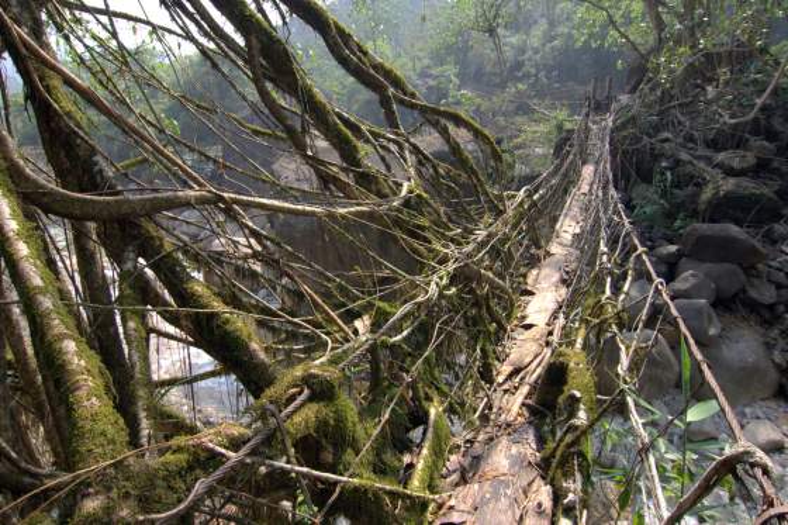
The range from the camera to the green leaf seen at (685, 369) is 191 cm.
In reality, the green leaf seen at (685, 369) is 3 cm wide.
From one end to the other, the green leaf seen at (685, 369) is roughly 19 cm.
